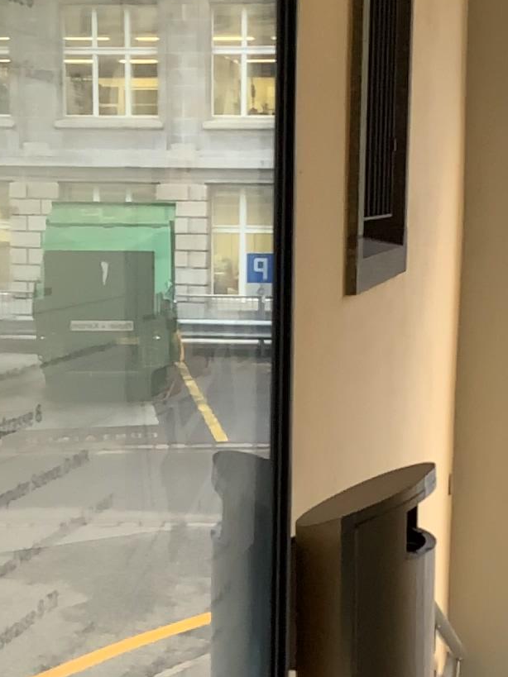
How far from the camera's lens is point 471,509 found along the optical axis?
4074 millimetres

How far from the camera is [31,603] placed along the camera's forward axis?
831mm

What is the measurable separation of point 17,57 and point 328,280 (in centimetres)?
119

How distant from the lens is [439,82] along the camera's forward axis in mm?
2791

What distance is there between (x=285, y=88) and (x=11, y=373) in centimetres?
95

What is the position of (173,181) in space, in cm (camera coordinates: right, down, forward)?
(-7, -13, 109)

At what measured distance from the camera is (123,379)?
3.28 feet

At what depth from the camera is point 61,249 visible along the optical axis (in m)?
0.86

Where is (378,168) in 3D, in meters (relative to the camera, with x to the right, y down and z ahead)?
(0.23, -0.32, 2.47)

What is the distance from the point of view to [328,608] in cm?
165

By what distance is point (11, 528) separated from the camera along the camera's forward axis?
0.80 metres

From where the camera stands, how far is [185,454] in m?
1.17

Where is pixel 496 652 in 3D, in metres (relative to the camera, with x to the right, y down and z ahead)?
(0.76, 0.98, 4.09)

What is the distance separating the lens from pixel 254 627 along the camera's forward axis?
5.00 ft
